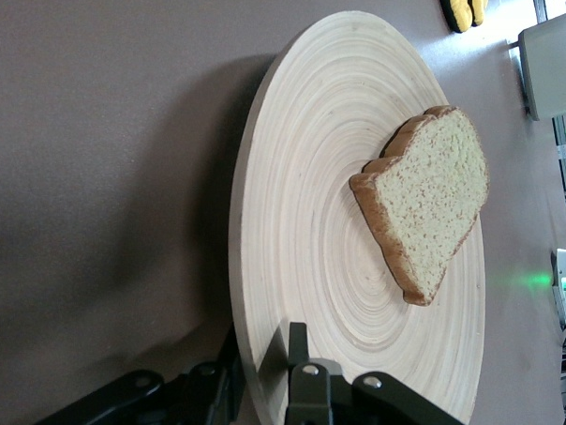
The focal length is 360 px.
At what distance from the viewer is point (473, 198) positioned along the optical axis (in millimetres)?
311

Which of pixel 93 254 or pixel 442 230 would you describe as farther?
pixel 442 230

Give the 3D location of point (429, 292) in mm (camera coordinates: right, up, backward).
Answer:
(112, -61, -271)

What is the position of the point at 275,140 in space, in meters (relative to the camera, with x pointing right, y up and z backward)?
(-0.003, 0.032, -0.163)

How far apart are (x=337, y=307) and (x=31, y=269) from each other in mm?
157

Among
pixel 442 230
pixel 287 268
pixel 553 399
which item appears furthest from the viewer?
pixel 553 399

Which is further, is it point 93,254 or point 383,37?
point 383,37

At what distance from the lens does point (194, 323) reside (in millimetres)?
164

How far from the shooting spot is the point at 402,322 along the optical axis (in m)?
0.27

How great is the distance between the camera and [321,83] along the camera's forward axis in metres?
0.20

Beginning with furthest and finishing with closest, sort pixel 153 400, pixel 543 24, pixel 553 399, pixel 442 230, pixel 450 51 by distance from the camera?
pixel 543 24
pixel 553 399
pixel 450 51
pixel 442 230
pixel 153 400

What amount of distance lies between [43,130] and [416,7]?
0.44 meters

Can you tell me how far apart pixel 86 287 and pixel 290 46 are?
0.430 ft

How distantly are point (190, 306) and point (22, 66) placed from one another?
111 millimetres

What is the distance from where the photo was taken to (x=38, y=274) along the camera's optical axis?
4.87 inches

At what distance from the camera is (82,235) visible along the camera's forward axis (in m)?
0.14

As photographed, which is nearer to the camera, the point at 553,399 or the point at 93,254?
the point at 93,254

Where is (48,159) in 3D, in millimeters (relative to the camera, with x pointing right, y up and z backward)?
(-83, 19, -130)

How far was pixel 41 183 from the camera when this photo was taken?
128mm

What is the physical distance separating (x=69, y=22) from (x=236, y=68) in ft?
0.27

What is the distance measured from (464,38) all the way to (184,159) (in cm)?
58.7

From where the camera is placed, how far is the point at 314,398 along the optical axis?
3.96 inches

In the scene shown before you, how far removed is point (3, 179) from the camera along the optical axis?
4.73 inches
